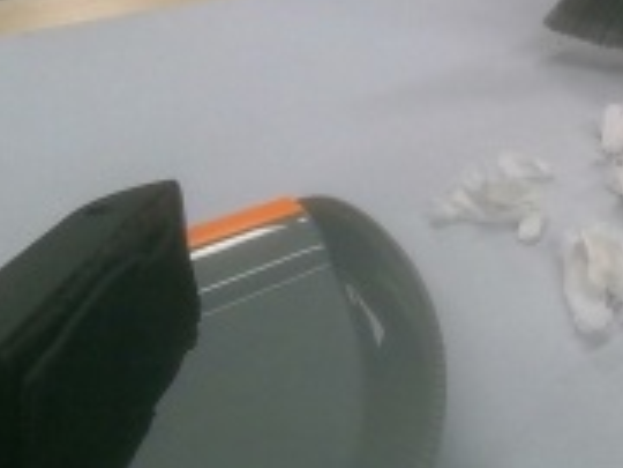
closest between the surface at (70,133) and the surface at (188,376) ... The surface at (188,376).
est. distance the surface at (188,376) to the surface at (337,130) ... 5 in.
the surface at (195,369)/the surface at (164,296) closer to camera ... The surface at (164,296).
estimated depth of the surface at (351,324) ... 9 in.
